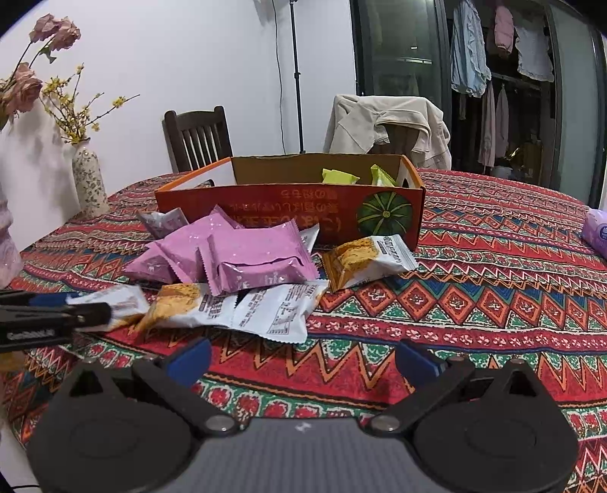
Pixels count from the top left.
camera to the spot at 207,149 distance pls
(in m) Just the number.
1.077
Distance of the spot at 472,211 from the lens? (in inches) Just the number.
15.3
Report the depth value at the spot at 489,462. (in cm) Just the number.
3.6
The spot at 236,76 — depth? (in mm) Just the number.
1186
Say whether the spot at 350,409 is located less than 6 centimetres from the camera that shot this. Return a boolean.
False
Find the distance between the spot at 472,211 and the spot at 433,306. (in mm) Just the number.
275
